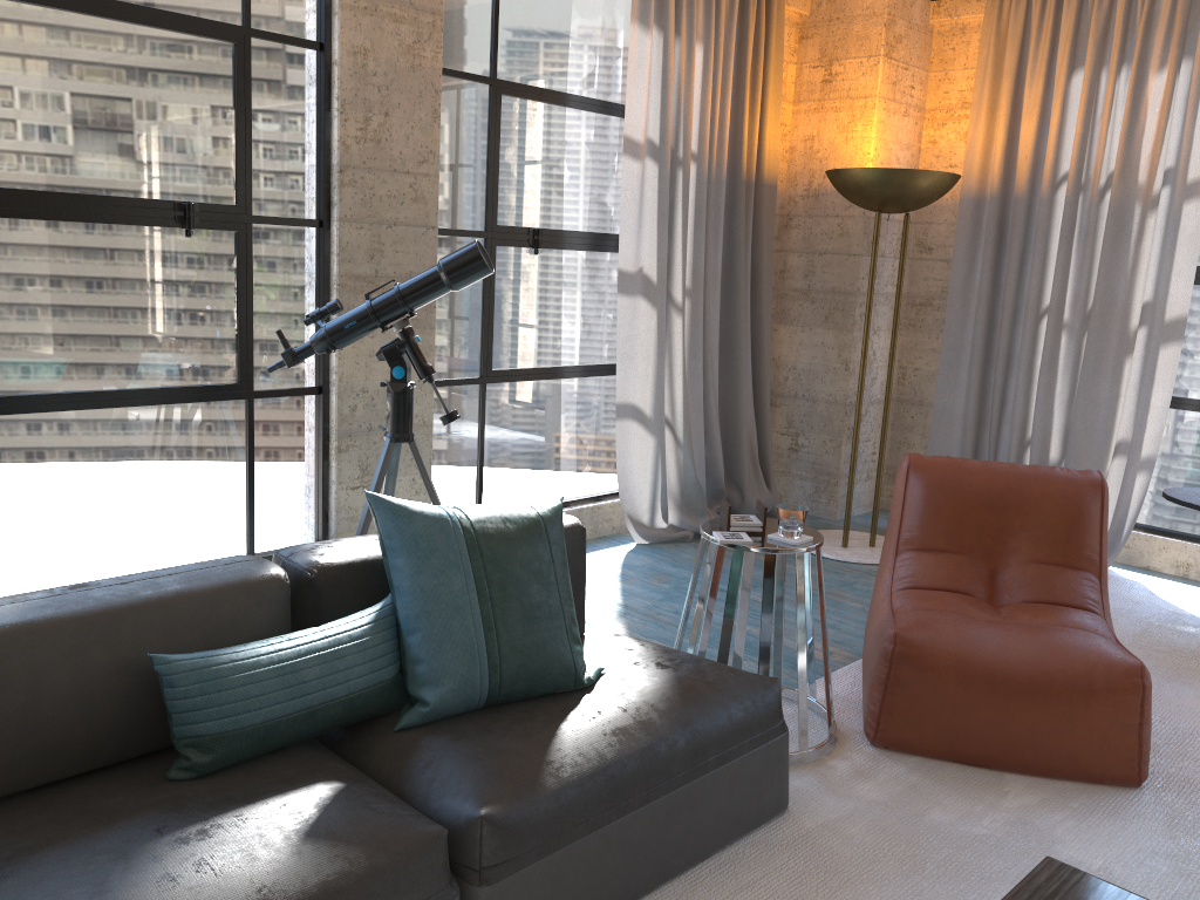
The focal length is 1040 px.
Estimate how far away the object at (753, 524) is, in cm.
298.7
